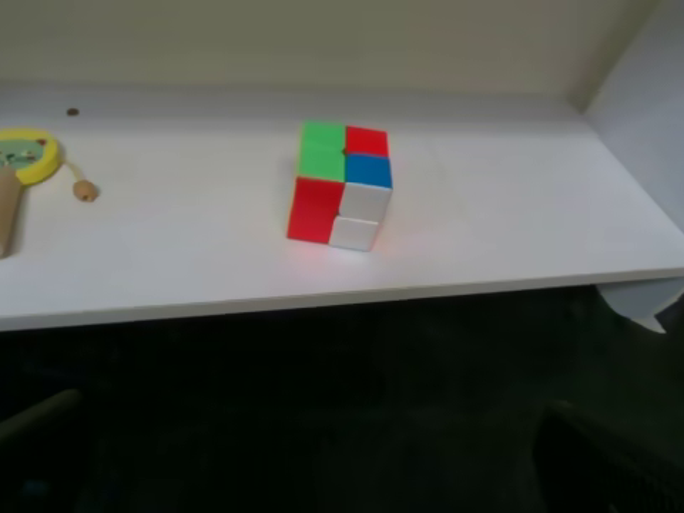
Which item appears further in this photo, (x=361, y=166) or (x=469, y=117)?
(x=469, y=117)

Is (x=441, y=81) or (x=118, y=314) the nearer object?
(x=118, y=314)

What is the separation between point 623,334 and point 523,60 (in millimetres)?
242

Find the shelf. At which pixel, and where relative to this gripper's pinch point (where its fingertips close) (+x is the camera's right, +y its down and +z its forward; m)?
(217, 278), offset (-0.061, -0.020, 0.147)

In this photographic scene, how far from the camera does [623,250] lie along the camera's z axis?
0.33m

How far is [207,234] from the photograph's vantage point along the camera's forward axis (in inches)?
10.40

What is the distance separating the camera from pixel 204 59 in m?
0.34

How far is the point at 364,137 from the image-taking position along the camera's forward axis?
0.877ft

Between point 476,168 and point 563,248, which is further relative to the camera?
point 476,168

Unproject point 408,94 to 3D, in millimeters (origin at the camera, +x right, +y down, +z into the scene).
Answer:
(56, -138, 403)

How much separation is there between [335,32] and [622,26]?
23.7cm

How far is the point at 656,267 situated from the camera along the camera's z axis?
12.67 inches

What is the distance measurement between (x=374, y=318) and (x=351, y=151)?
148mm

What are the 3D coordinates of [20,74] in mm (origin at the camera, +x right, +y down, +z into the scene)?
(-226, -128, 314)

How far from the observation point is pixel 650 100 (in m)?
0.37

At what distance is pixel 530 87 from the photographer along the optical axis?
424mm

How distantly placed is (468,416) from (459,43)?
282 millimetres

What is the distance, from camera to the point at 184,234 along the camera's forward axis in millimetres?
261
